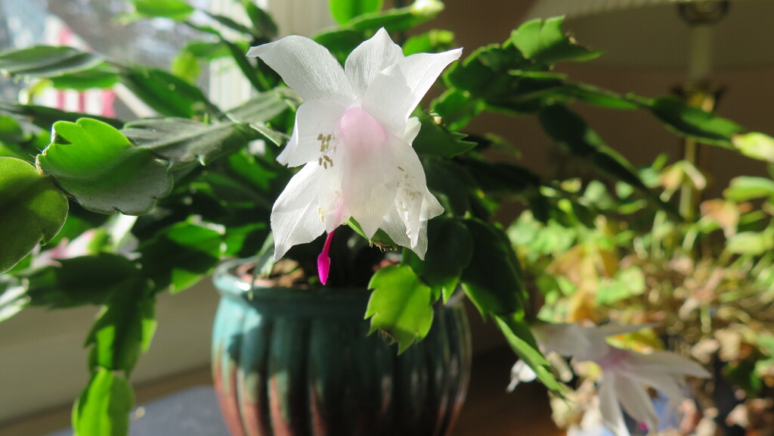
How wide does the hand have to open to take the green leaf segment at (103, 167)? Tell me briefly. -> Somewhere near 2.3 centimetres.
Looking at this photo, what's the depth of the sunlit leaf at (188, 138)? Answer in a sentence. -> It's 25.5 centimetres away.
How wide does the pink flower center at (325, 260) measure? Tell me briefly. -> Something like 0.4 centimetres.
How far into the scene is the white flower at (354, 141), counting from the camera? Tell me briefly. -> Roughly 22.2 centimetres.
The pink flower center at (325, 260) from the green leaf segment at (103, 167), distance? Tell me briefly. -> About 6.8 centimetres, straight-line.
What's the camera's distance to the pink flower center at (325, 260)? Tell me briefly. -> Somewhere near 23.7 centimetres.
